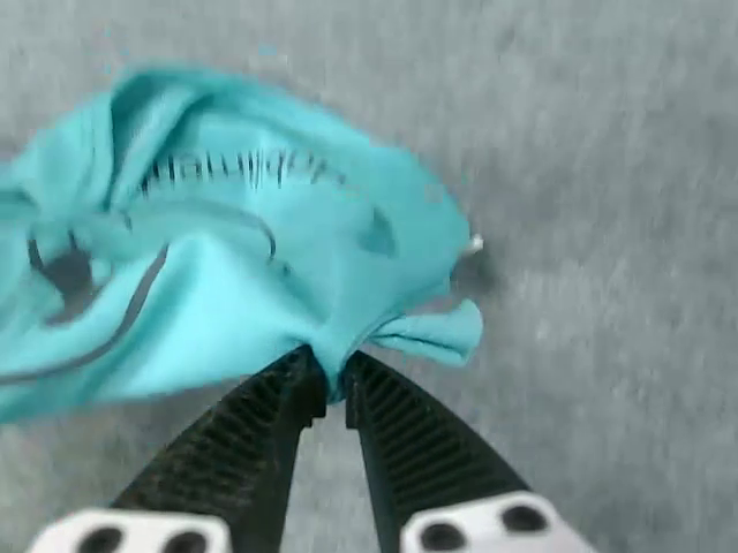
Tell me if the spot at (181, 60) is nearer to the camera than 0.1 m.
no

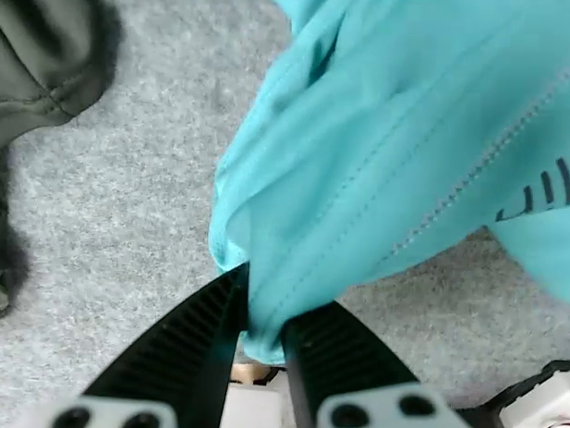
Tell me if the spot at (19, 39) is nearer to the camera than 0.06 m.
no

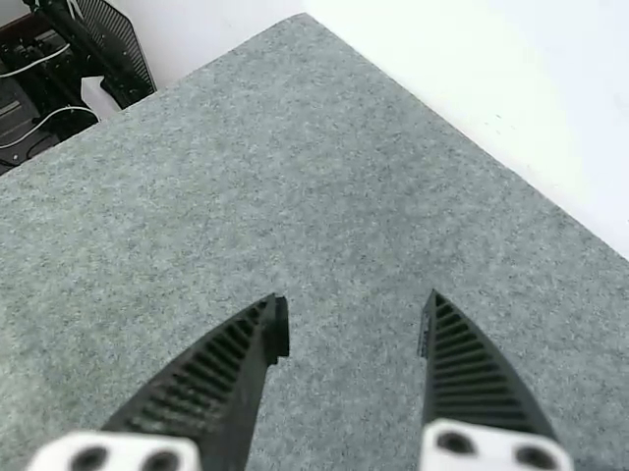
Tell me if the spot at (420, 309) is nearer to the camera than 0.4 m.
yes

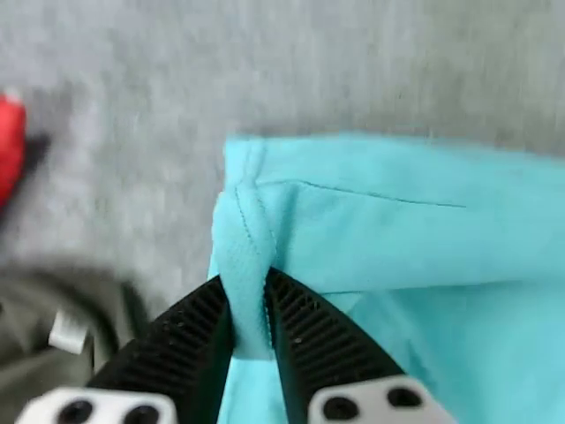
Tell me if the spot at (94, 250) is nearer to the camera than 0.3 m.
yes

